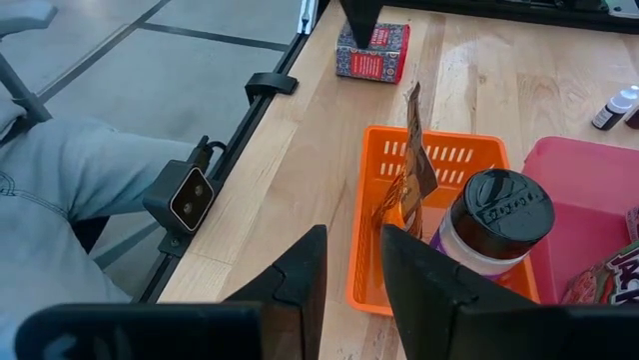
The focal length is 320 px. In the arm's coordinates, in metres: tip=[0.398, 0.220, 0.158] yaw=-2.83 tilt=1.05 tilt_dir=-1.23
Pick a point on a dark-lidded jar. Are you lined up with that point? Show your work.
Dark-lidded jar: pixel (495, 222)
Going straight down, the gripper lands at: (350, 345)
Gap right in the picture ≈ 0.069 m
Gap up in the picture ≈ 0.026 m
Picture right, in the arm's axes = (cos(yaw), sin(yaw)) = (cos(-2.83), sin(-2.83)) = (-0.952, -0.307)
Picture up, in the arm's axes = (-sin(yaw), cos(yaw)) = (0.307, -0.952)
Move = gap right · picture right + gap up · picture up = 0.069 · (-0.952, -0.307) + 0.026 · (0.307, -0.952) = (-0.058, -0.046) m
New position = tip + move = (0.398, 0.220) + (-0.058, -0.046) = (0.340, 0.174) m
Distance to move = √((-0.058)² + (-0.046)²) = 0.074 m
Lined up (within 0.02 m)? 0.074 ≥ 0.02, so no
